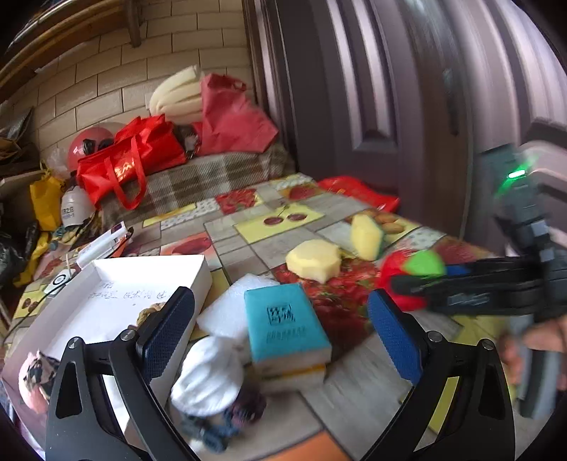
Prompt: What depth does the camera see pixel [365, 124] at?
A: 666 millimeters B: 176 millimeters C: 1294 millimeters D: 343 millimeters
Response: A

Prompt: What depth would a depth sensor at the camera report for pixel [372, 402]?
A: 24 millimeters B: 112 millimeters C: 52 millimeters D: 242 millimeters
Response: B

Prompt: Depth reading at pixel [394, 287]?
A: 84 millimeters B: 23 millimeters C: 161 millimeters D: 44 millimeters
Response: C

